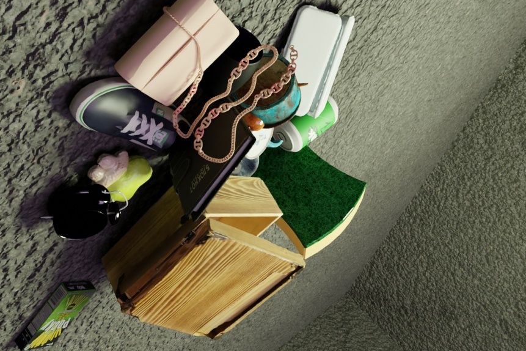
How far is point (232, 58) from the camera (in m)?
0.843
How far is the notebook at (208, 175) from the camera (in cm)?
89.4
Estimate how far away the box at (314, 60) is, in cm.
106.7
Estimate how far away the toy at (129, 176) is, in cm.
89.2
